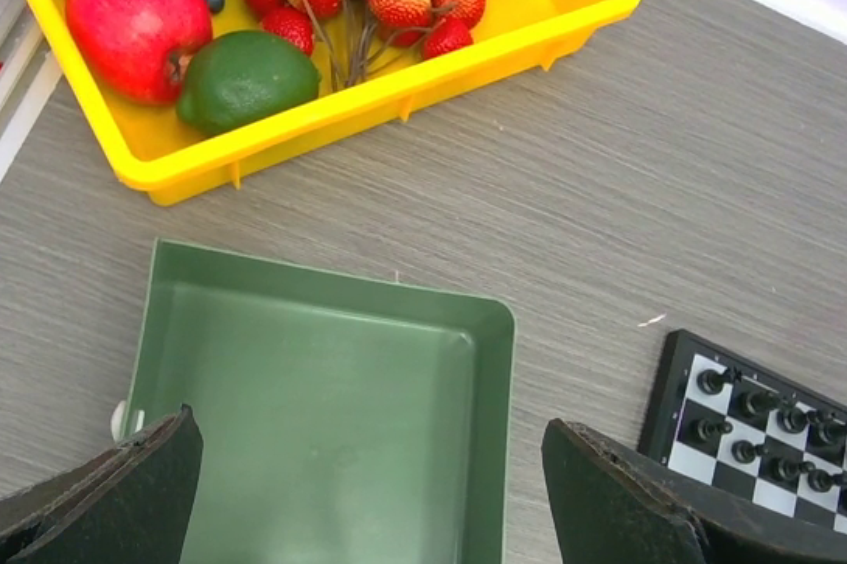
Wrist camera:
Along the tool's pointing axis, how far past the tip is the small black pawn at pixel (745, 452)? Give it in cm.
Approximately 12.4 centimetres.
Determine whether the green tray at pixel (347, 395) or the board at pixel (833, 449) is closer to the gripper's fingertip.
The green tray is closer.
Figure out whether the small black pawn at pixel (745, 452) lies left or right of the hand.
Right for the small black pawn at pixel (745, 452).
